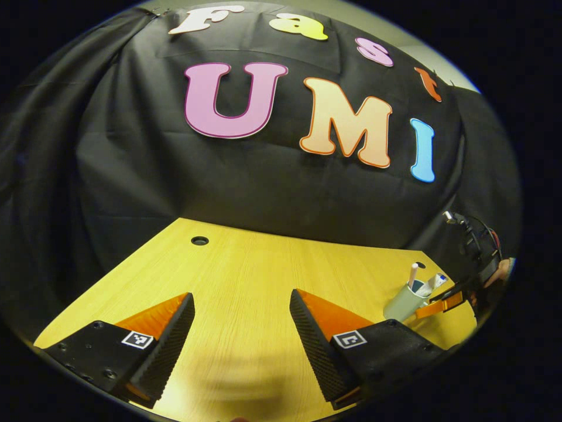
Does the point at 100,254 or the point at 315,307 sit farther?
the point at 100,254

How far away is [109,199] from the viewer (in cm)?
45.8

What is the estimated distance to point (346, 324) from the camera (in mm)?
88

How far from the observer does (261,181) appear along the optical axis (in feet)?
1.930

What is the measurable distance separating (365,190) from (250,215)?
42.8 centimetres

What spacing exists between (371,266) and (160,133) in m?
0.872

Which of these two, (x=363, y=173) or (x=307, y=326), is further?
(x=363, y=173)

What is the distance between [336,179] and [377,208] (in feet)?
0.744

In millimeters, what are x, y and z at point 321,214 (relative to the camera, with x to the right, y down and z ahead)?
(144, 12, 656)

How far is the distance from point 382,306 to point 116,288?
630 mm

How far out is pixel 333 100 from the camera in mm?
497

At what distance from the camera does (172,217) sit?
587 millimetres

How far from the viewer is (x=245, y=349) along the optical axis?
0.220 metres

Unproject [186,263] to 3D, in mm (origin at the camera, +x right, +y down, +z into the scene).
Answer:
(-229, 148, 402)

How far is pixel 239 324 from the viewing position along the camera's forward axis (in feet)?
0.894

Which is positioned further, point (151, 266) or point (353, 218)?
point (353, 218)

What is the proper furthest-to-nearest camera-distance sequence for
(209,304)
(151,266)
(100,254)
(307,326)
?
1. (100,254)
2. (151,266)
3. (209,304)
4. (307,326)

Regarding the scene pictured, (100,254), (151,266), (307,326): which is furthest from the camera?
(100,254)

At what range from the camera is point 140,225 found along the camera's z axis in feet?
1.751

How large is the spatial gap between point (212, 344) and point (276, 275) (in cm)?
25.6

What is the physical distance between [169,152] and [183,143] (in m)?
0.060

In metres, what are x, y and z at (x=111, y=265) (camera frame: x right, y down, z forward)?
(-0.733, 0.278, 0.539)

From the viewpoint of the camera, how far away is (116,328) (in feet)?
0.151
